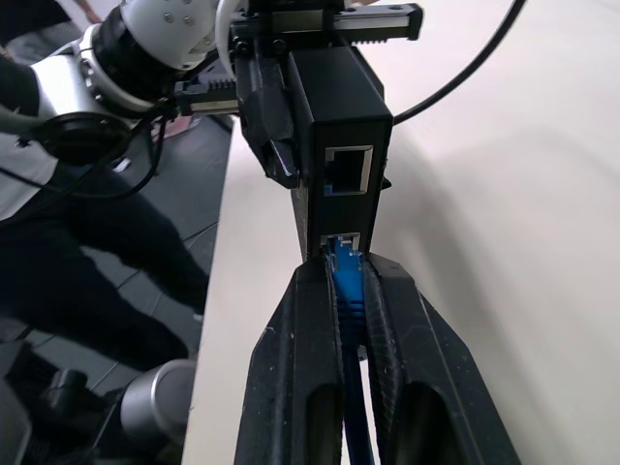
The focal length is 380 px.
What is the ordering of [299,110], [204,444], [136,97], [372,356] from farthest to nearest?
[136,97], [204,444], [299,110], [372,356]

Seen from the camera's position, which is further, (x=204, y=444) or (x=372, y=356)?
(x=204, y=444)

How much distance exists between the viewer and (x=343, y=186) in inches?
3.94

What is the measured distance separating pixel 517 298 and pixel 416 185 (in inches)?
3.93

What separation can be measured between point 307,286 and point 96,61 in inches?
9.79

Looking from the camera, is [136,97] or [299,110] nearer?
[299,110]

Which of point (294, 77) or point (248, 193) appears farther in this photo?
point (248, 193)

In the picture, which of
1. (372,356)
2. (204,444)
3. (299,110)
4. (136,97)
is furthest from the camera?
(136,97)

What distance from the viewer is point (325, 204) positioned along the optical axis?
10.1cm

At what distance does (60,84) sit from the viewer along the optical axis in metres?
0.256

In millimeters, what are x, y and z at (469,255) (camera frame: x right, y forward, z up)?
(90, 208, -13)

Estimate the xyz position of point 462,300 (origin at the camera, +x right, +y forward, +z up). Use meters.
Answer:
(0.080, 0.193, -0.035)

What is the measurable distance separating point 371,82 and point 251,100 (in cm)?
3.5

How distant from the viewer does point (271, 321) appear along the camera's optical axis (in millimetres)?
74

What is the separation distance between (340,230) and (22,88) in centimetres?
25.6

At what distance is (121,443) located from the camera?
1.164 feet

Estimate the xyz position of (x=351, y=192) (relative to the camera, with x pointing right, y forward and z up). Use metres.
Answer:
(0.012, 0.099, 0.010)

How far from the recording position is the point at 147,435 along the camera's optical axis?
349 mm

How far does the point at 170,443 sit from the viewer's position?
1.143 feet

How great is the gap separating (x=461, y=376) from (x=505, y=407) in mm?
124

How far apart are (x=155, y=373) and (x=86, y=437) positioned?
0.114 meters

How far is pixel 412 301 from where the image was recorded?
2.76 inches

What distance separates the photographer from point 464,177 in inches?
9.63
